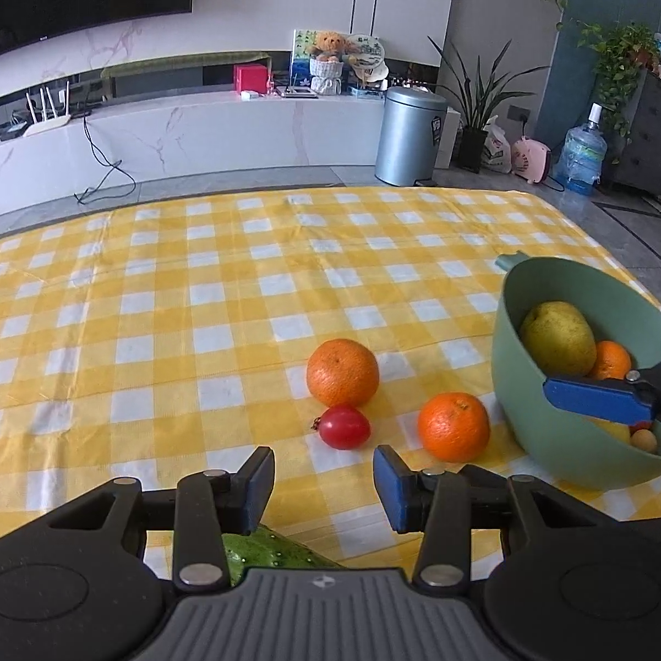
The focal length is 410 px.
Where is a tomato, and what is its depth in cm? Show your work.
Position in the image: (343, 428)
Opposite edges: (327, 409), (358, 446)
Apparent size = √((358 − 327)² + (446 − 409)²) = 48 px
Actual size ≈ 2.9 cm
Depth = focal length × actual size ÷ apparent size = 410 × 2.9 ÷ 48 = 24.8 cm
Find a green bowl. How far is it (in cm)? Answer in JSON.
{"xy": [575, 451], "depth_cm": 19.9}
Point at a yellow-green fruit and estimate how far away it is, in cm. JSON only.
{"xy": [557, 339], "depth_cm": 27.3}
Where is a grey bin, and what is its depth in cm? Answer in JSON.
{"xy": [414, 118], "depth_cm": 135.1}
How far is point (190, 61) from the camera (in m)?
1.36
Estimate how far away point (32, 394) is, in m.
0.25
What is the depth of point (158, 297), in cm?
33.9
